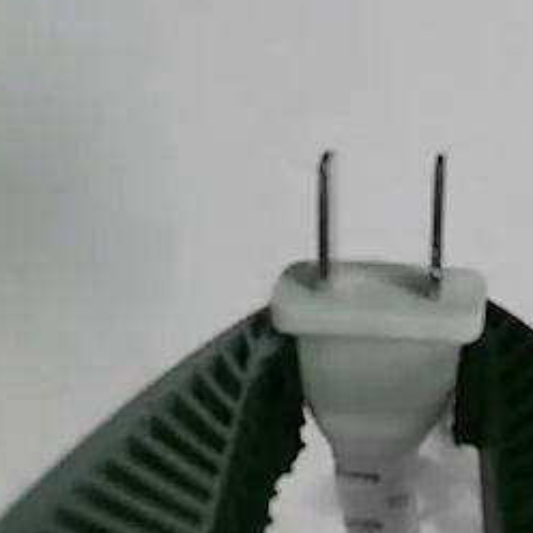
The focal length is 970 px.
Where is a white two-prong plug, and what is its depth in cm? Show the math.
Position in the image: (381, 329)
Edges: (272, 319), (455, 374)
Size in the image = sqrt((455 - 272)**2 + (374 - 319)**2) = 191 px
True size ~ 2.3 cm
Distance = focal length * true size / size in the image = 970 * 2.3 / 191 = 11.7 cm
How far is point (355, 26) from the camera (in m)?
0.300
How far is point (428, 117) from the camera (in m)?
0.291
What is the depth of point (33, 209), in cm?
28.7
